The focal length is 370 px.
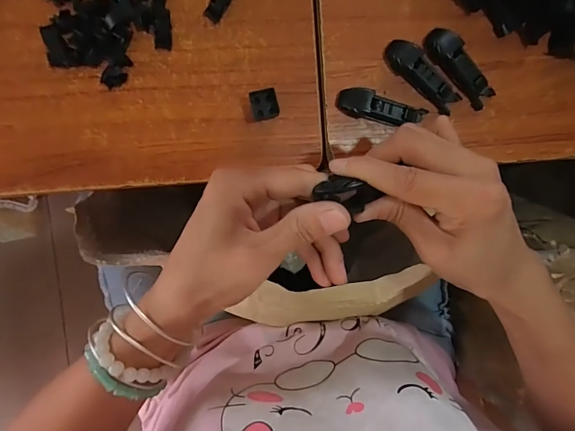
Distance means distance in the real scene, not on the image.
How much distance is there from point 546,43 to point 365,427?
33.5 centimetres

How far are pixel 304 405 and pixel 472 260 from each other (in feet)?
0.47

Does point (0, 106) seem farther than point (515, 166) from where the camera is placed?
No

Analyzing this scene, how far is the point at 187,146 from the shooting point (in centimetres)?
29.4

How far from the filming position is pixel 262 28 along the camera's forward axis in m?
0.29

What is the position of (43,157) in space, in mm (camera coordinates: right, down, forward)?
(-177, -42, 281)

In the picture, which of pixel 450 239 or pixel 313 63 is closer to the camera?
pixel 450 239

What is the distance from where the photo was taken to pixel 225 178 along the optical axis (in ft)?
0.62

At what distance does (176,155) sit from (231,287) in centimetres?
14.8

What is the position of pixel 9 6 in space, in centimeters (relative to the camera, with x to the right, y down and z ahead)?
(-19.5, -14.7, 27.4)

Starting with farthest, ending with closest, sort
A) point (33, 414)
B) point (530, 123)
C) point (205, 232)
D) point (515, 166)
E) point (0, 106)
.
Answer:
1. point (515, 166)
2. point (530, 123)
3. point (0, 106)
4. point (33, 414)
5. point (205, 232)

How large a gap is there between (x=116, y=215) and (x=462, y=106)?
33.2 centimetres

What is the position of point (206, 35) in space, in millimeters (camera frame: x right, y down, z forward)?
(-61, -135, 286)

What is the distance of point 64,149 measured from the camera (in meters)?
0.28

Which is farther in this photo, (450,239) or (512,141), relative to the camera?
(512,141)

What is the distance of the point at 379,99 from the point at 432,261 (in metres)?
0.14

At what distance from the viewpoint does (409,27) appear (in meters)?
0.30

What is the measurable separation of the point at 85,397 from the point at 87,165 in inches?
6.25

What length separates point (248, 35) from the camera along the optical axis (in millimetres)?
287

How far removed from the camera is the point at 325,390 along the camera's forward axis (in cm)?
26.2

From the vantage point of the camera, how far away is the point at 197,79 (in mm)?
289

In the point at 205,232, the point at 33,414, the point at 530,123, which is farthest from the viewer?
the point at 530,123

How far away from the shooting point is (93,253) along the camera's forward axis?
32.7cm
